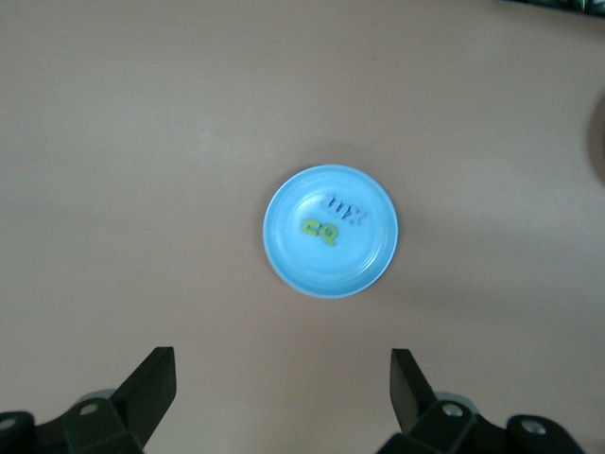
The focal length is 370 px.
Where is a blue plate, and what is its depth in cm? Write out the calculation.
Position in the image: (321, 269)
Edge pixels: (283, 279), (378, 183)
Size in the image = sqrt((378 - 283)**2 + (279 - 183)**2) = 135 px
Physical size ~ 20.2 cm
Distance = focal length * physical size / size in the image = 370 * 20.2 / 135 = 55.4 cm
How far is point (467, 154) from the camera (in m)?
0.55
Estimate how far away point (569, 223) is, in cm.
55.7
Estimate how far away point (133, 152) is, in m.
0.56
